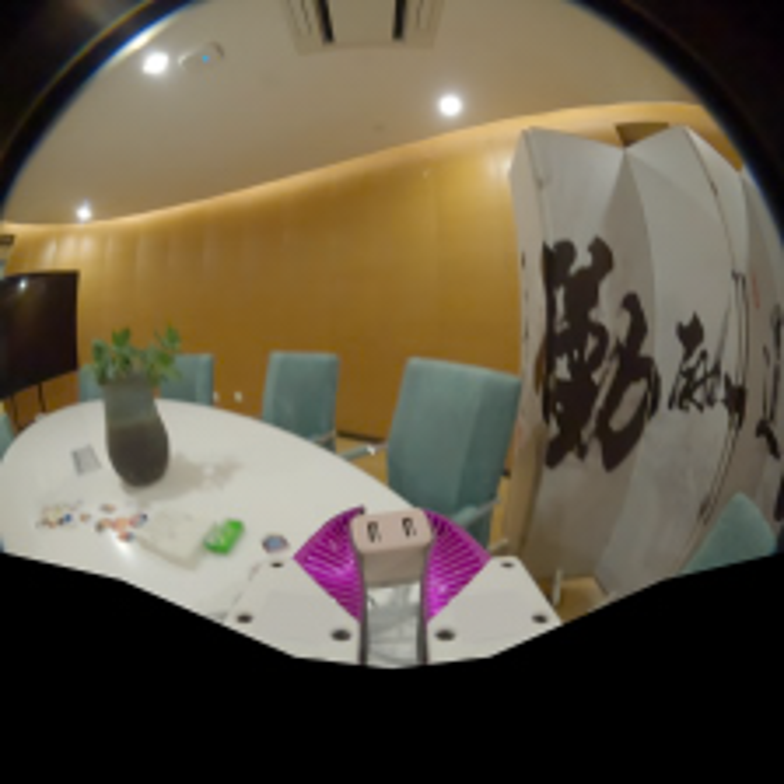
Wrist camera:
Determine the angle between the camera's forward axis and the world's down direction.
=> 78°
